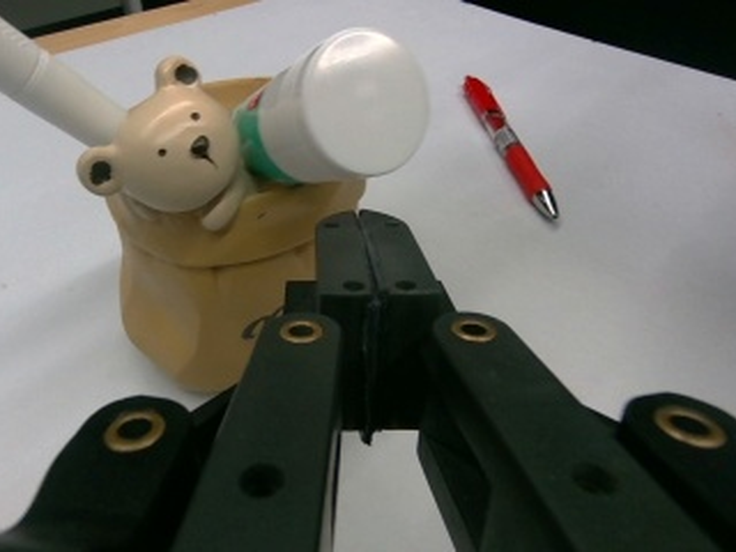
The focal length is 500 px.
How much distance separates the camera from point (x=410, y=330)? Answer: 8.6 cm.
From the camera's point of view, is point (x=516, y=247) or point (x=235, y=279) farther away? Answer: Point (x=516, y=247).
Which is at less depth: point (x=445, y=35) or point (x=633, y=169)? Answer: Point (x=633, y=169).
